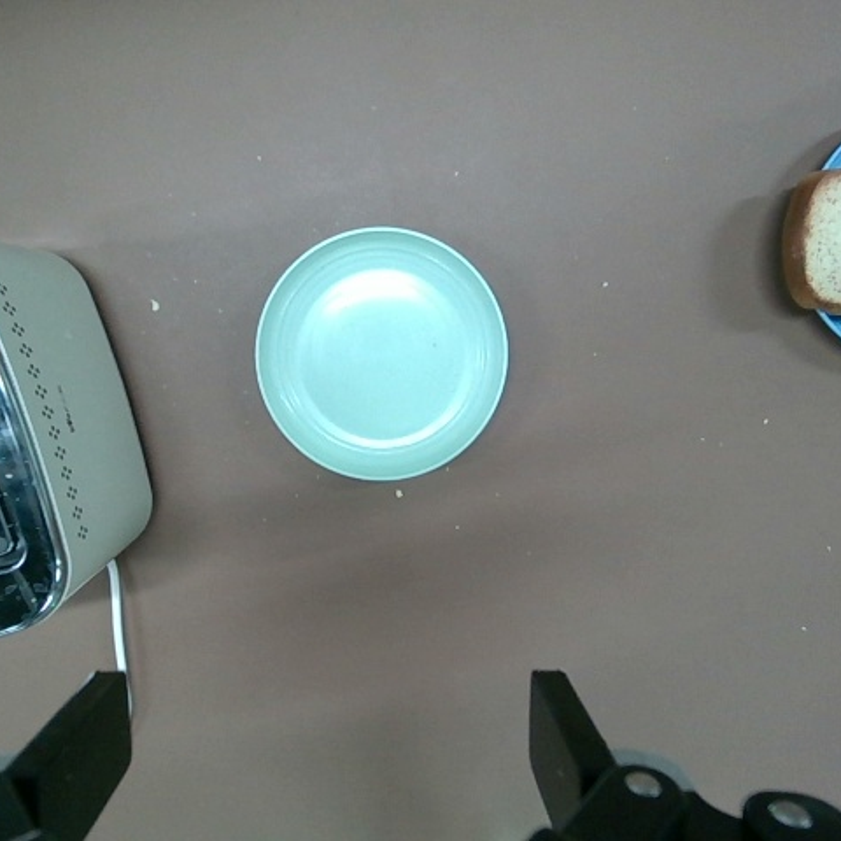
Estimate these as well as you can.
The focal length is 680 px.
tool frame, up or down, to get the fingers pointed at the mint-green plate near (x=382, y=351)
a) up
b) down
a
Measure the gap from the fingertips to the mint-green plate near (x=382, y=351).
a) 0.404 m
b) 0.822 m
a
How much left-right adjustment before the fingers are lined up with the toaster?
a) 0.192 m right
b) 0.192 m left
b
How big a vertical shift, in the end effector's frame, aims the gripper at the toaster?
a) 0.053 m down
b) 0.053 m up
b
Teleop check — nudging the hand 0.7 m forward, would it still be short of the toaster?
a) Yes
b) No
b
